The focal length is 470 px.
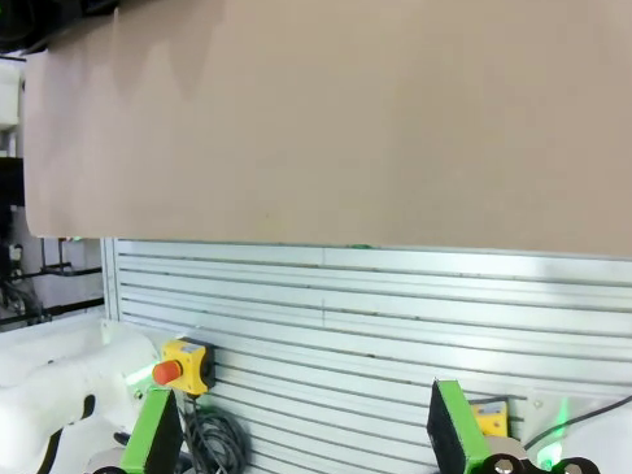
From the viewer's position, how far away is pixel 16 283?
8.812 feet

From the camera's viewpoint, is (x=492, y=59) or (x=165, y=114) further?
(x=165, y=114)

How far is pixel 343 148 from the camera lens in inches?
18.80

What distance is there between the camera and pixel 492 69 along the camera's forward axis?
0.395 metres

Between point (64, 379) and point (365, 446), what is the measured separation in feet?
1.623

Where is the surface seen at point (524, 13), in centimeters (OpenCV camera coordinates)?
(19.3, -20.7, 37.2)

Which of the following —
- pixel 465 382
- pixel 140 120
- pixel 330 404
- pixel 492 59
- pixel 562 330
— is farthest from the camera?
pixel 330 404

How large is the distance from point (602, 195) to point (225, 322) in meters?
0.594

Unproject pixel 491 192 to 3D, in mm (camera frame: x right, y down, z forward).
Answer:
(160, -41, 409)

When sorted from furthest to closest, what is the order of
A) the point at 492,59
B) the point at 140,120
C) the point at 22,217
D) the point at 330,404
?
1. the point at 22,217
2. the point at 330,404
3. the point at 140,120
4. the point at 492,59

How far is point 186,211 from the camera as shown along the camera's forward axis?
23.39 inches

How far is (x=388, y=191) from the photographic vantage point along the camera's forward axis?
0.458 m

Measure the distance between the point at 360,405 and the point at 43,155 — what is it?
2.323ft

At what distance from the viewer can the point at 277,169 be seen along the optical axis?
51.9cm

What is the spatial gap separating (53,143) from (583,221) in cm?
81.4

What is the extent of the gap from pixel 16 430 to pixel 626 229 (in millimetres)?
770

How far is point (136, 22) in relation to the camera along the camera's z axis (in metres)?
0.615

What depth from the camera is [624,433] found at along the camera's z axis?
43.8 cm

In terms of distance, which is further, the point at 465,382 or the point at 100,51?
the point at 100,51

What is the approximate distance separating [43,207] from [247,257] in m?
0.418

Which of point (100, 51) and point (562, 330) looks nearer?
point (562, 330)

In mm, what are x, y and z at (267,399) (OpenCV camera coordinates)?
(-77, 262, 730)

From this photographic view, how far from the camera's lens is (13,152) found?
2550 millimetres
